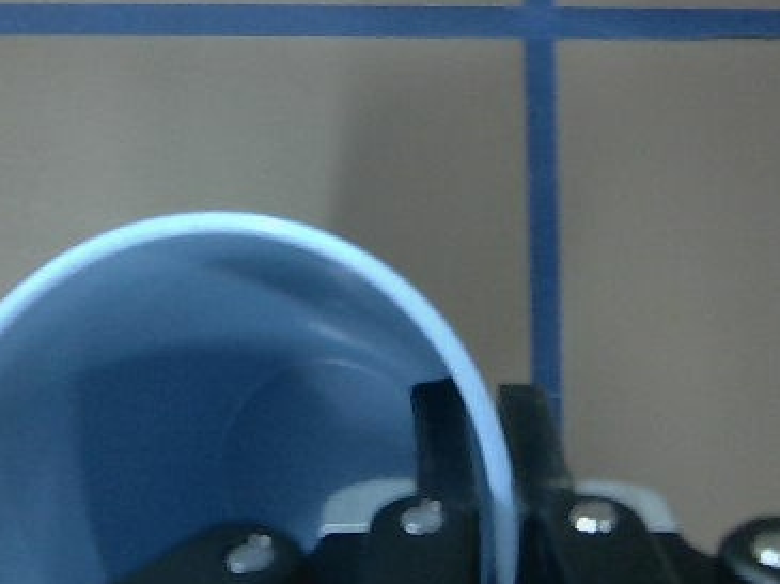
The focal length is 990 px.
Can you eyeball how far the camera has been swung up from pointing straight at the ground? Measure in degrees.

4 degrees

